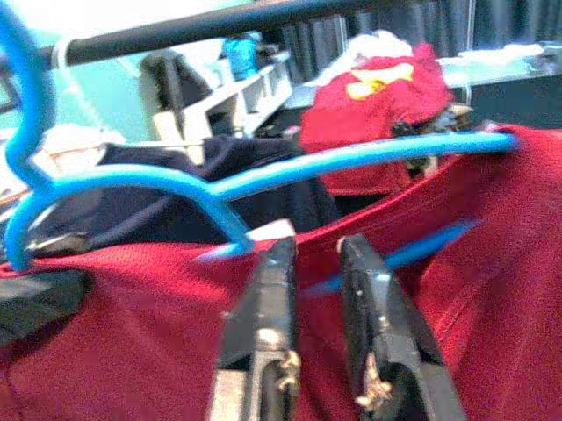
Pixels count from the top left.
### The surface at (447, 317) is how far from the camera (centimeters)?
11.9

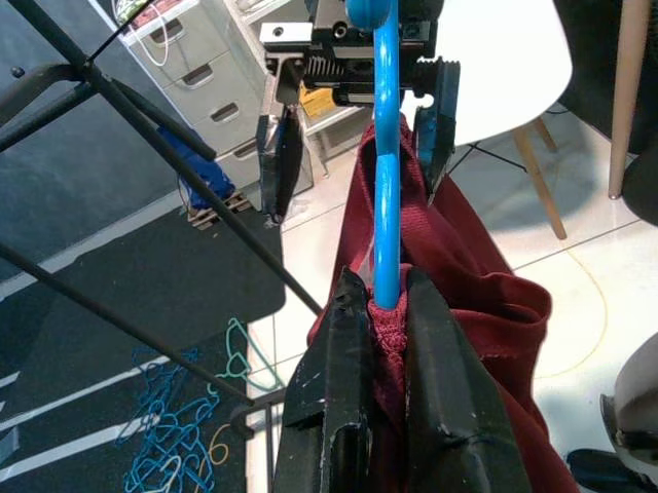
### The surface at (63, 464) is how far from the camera (centimeters)?
116.6

